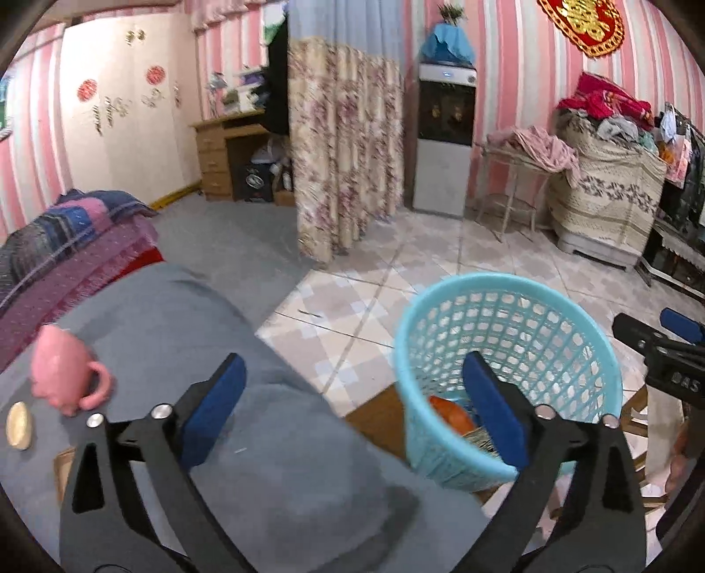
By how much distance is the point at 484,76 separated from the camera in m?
1.31

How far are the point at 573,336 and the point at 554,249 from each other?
5.122 feet

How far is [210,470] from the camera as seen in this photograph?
0.443ft

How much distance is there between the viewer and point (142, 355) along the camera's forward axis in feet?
0.69

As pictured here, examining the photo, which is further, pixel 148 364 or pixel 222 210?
pixel 222 210

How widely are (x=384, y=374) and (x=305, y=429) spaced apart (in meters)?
0.64

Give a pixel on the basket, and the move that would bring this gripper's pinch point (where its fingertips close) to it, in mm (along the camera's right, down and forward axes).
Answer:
[507, 280], offset (193, -35, 169)

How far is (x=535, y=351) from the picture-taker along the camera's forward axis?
304 mm

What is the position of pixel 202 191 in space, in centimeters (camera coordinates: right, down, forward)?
(-156.3, -92.4, 241.9)

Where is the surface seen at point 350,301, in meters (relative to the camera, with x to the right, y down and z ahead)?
(-0.005, 0.080, 1.041)

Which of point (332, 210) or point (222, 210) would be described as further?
point (222, 210)

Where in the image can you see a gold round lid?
(19, 426)

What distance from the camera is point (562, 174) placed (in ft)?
4.18

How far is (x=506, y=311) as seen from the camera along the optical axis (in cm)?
31.7

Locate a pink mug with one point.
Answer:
(66, 375)

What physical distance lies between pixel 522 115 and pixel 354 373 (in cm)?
194.2

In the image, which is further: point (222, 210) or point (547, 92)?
point (222, 210)

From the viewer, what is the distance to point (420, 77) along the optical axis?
1.27 metres

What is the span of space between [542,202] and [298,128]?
5.753 feet

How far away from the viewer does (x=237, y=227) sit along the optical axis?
1629 mm
